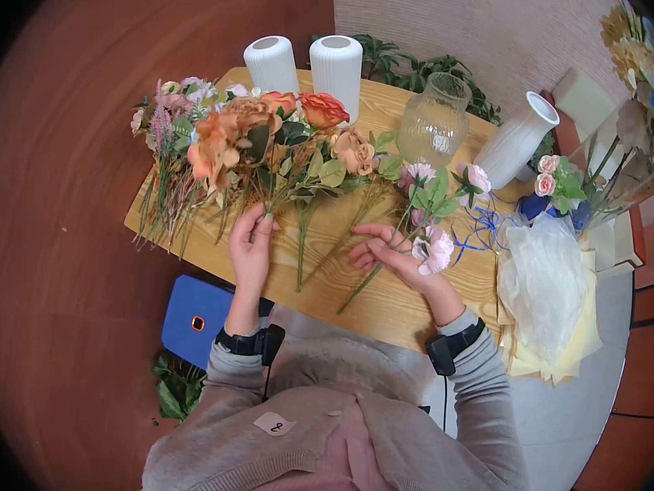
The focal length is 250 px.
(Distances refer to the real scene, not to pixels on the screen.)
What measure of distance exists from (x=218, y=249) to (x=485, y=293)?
519 mm

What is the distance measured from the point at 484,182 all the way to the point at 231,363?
1.486ft

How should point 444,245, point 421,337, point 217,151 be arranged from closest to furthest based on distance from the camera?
point 217,151, point 444,245, point 421,337

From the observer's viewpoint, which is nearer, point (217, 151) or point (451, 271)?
point (217, 151)

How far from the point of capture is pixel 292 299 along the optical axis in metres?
0.42

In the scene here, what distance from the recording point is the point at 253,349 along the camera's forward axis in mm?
365

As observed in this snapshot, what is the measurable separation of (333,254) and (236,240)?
16.9 cm

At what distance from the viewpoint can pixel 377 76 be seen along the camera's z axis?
4.738 ft

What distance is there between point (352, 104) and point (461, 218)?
0.32 metres

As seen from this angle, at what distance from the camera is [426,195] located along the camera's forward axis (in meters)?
0.34

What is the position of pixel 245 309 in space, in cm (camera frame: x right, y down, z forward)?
(-12.0, 9.3, 34.5)

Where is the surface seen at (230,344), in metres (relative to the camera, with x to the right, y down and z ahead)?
(-0.149, 0.150, 0.343)

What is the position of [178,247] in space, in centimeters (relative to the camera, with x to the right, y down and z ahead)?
(-31.9, 0.3, 46.9)

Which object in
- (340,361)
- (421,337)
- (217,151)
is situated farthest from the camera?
(340,361)

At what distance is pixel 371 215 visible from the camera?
45.7 cm

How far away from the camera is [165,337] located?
0.70m

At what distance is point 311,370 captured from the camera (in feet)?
1.50

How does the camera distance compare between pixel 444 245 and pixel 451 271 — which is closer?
pixel 444 245

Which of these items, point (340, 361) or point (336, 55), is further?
point (340, 361)

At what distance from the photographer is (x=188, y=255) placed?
1.507ft

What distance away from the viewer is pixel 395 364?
52.2cm

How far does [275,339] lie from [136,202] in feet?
1.69

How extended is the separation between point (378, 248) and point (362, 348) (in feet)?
1.02
